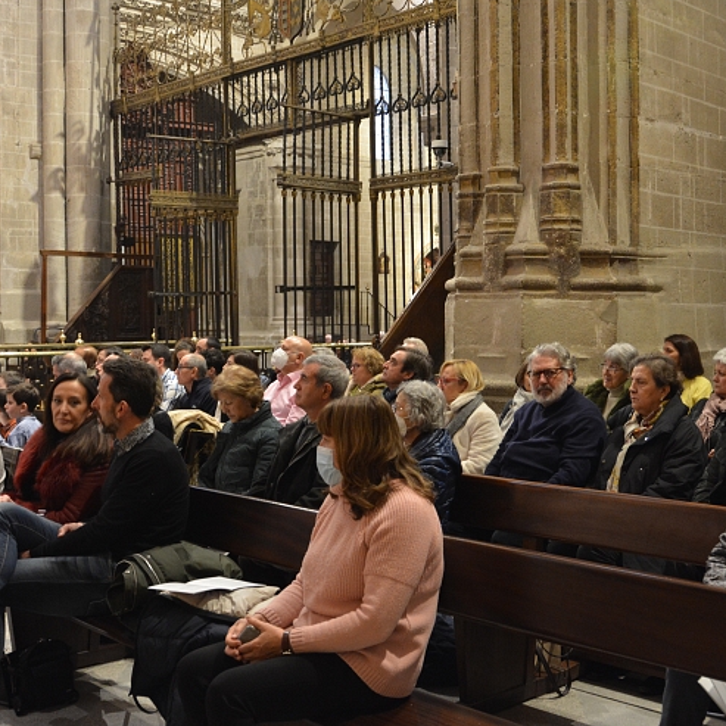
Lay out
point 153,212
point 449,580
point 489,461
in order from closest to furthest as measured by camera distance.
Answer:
point 449,580 < point 489,461 < point 153,212

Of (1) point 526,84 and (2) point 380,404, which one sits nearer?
(2) point 380,404

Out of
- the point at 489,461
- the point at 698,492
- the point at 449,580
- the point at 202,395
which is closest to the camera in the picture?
the point at 449,580

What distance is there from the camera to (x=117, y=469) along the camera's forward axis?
3.99m

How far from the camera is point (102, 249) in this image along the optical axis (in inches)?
593

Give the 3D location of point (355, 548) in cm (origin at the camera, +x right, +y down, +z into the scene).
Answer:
(-2, 51, 297)

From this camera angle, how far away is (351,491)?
300 centimetres

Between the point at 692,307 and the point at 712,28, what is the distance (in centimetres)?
234

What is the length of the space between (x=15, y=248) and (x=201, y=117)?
10.5 feet

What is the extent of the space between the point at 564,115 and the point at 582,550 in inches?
151

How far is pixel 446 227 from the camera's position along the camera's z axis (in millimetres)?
17562

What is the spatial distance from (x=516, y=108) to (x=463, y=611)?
5.18 m

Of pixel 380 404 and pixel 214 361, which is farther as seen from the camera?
pixel 214 361

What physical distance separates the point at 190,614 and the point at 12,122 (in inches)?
498

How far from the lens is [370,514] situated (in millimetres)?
2966

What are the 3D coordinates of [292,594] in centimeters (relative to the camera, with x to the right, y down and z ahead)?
(-22, 71, 330)

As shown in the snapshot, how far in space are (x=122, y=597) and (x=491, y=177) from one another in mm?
4884

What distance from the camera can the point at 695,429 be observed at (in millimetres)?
4629

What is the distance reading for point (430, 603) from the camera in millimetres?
3044

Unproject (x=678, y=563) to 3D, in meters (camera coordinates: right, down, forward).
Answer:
(1.20, 0.76, 4.07)

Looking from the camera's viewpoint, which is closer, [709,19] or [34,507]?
[34,507]

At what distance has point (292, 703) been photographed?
9.68 ft

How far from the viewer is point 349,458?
3001mm
